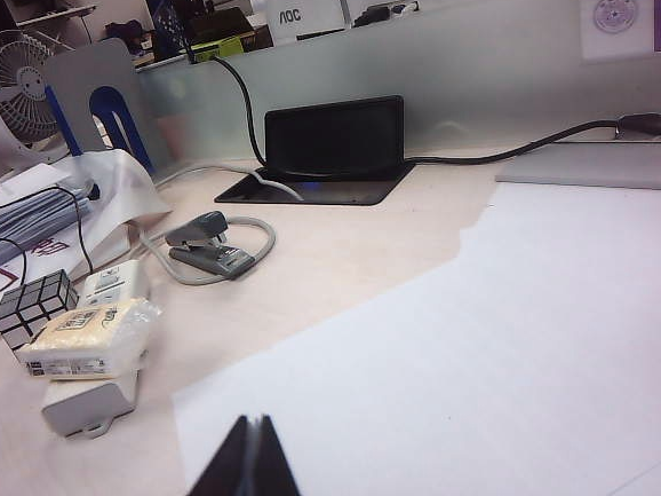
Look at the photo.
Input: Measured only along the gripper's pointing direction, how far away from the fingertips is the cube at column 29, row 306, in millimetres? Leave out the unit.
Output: 281
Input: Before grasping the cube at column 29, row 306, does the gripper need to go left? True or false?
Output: true
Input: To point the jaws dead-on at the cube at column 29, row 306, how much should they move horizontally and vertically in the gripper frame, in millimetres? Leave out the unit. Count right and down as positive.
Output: (-234, 220)
